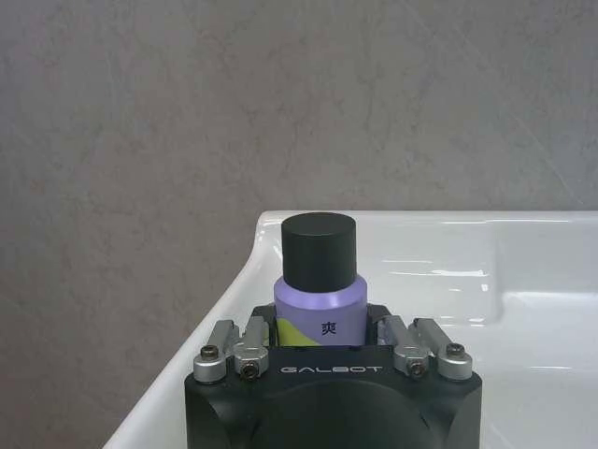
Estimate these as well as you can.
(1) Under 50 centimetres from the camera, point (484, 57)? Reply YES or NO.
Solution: YES.
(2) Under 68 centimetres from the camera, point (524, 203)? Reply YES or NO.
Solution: YES.
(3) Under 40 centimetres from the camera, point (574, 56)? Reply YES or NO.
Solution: YES.
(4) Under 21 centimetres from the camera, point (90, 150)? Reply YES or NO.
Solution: NO.
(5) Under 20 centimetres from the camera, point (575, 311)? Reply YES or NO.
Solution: NO.
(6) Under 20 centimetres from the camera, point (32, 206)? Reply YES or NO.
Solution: NO.
